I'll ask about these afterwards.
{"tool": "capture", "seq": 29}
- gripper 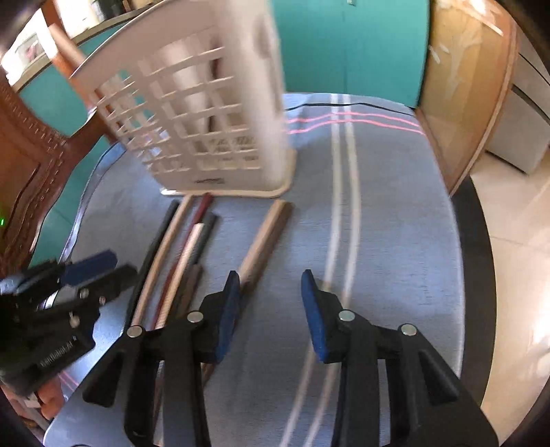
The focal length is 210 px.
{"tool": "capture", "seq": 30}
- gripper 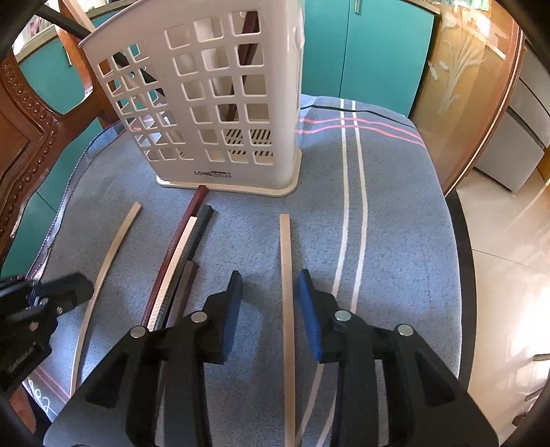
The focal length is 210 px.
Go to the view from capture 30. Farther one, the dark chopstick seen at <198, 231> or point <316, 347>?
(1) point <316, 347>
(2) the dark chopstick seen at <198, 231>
(2)

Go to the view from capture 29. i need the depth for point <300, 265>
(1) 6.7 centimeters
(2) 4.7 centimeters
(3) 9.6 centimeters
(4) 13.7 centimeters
(4)

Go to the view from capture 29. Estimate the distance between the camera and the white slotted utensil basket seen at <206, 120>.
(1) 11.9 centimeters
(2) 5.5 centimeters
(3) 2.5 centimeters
(1)

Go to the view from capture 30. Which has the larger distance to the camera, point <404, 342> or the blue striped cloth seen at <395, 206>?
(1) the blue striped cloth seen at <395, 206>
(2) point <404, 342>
(1)

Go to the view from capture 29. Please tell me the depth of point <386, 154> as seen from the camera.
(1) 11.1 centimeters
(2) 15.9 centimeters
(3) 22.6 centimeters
(2)

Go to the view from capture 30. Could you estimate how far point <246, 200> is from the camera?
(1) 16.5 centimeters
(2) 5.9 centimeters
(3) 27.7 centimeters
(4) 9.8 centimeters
(1)

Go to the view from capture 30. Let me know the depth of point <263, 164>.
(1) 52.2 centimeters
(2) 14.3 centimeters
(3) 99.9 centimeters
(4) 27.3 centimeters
(2)

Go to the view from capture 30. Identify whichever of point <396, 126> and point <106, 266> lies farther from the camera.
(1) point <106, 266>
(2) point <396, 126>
(2)

